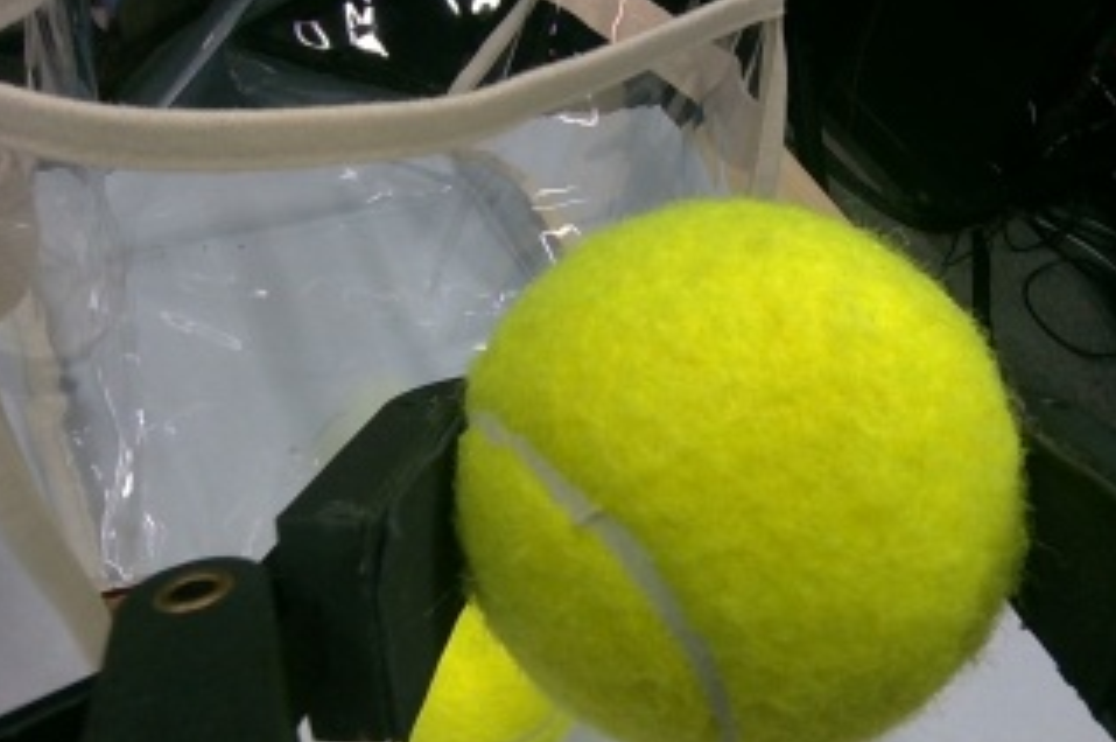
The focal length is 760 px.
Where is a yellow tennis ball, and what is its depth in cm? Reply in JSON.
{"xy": [739, 481], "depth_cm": 6.8}
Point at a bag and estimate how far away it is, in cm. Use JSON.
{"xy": [211, 267], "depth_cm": 36.1}
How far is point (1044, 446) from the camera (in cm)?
8.2
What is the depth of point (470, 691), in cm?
21.9
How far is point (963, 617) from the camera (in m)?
0.073
